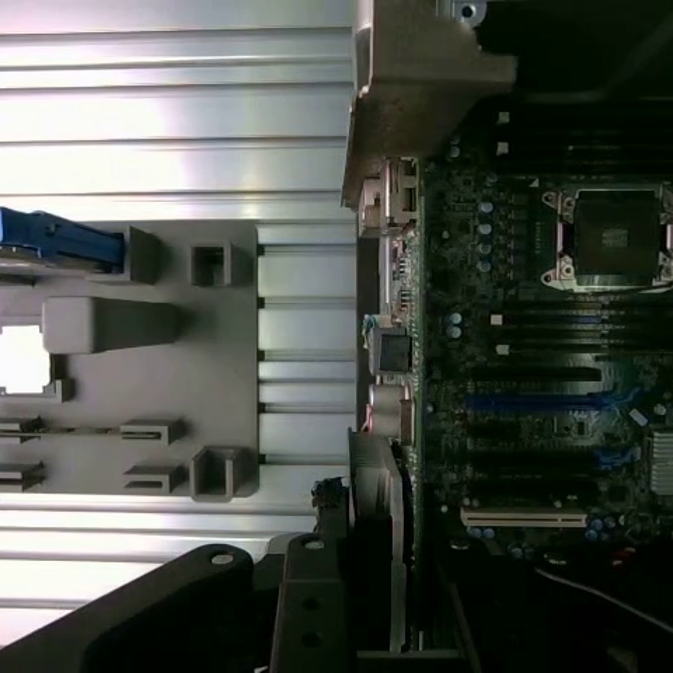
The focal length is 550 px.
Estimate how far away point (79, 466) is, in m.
0.424
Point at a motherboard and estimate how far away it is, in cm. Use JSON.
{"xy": [596, 307], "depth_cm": 38.7}
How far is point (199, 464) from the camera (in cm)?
38.9
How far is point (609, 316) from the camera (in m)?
0.386
